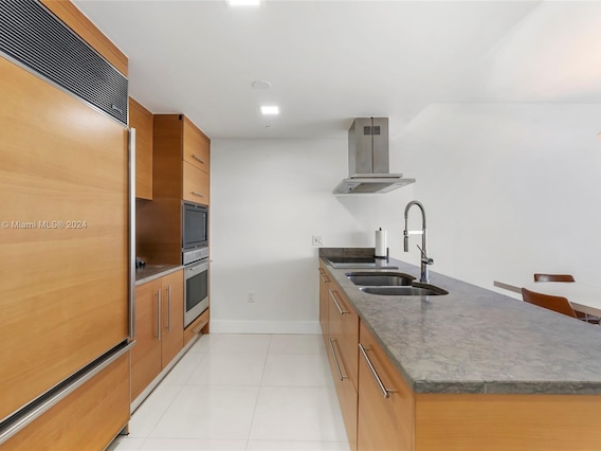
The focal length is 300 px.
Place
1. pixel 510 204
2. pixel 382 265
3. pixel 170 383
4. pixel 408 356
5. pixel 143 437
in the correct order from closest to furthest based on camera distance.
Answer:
pixel 408 356, pixel 143 437, pixel 170 383, pixel 382 265, pixel 510 204

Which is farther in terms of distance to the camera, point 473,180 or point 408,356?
point 473,180

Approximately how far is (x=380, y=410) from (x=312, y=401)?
131cm

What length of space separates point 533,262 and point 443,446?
3490mm

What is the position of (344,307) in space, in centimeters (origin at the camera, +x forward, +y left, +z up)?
(173, -25, -47)

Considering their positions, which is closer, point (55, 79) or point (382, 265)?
point (55, 79)

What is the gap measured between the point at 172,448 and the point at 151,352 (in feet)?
2.21

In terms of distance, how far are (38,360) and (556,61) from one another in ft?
11.8

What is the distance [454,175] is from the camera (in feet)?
11.1

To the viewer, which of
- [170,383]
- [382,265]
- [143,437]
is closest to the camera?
[143,437]

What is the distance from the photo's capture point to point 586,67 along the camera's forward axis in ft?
8.16

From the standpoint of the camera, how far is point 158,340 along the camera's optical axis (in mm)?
2193

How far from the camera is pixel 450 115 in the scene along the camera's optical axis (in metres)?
3.38

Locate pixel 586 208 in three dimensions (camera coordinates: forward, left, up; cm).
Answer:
(337, -309, 19)

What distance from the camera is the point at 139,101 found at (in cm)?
240

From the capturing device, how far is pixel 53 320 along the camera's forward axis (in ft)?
3.66

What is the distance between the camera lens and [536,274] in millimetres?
3063

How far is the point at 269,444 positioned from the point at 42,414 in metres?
1.11

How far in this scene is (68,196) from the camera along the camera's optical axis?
1.19 metres

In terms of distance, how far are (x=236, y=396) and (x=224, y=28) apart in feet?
7.60

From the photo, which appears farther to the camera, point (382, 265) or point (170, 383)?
point (382, 265)

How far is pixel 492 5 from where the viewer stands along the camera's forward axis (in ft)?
4.53

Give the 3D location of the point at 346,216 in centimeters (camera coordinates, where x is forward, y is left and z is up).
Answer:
(348, -52, 10)
